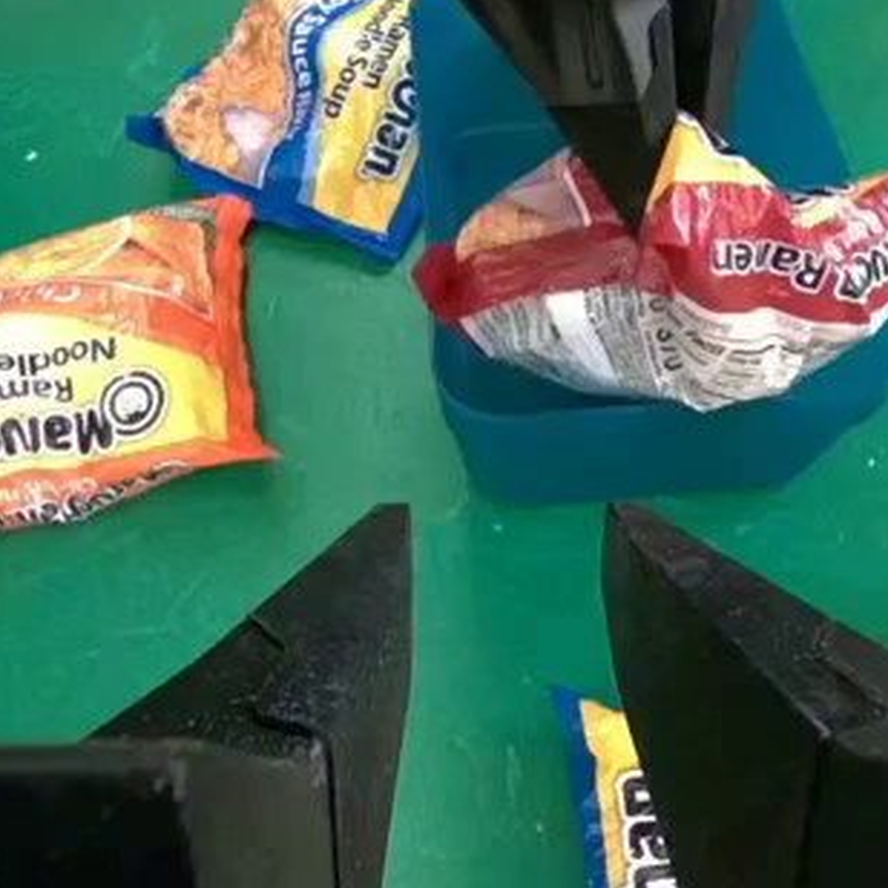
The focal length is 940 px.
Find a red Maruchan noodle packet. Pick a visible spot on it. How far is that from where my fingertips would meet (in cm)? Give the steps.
Where the fingertips would meet: pixel (531, 556), depth ≈ 10.9 cm
Red Maruchan noodle packet: pixel (696, 311), depth ≈ 19.3 cm
Forward = object depth - fingertip depth = 19.3 - 10.9 = 8.4 cm
Right of the fingertips ≈ 4.2 cm
Down from the fingertips ≈ -3.6 cm
Total distance = √(forward² + right² + down²) = √(8.4² + 4.2² + (-3.6)²) = 10.1 cm
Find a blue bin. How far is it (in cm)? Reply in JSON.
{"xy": [556, 444], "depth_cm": 25.8}
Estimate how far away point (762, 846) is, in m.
0.069
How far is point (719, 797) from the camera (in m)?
0.076
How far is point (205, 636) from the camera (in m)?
0.279
